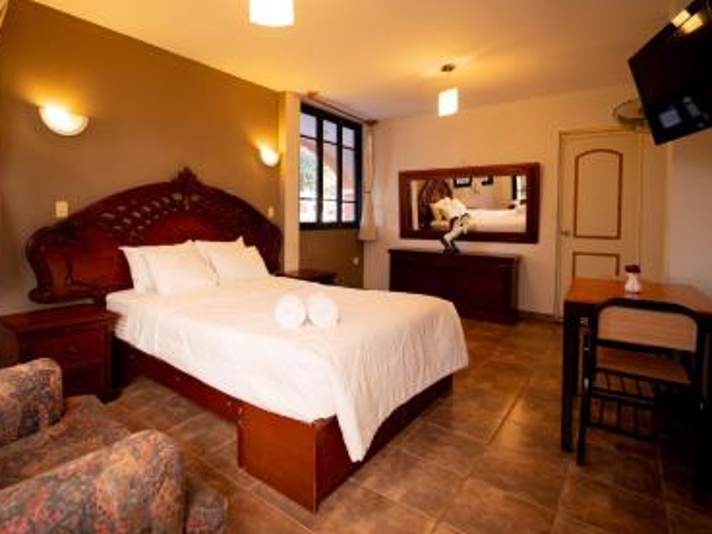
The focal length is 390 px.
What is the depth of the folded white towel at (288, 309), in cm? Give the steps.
Endpoints: (290, 294), (290, 329)
Physical size ≈ 18.3 cm
Size in pixels = 329 − 294 = 35 px
Distance from the camera = focal length × physical size / size in pixels = 390 × 18.3 / 35 = 203.9 cm
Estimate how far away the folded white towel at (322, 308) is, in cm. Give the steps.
Endpoints: (322, 293), (322, 327)
Physical size ≈ 17.8 cm
Size in pixels = 327 − 293 = 34 px
Distance from the camera = focal length × physical size / size in pixels = 390 × 17.8 / 34 = 204.2 cm
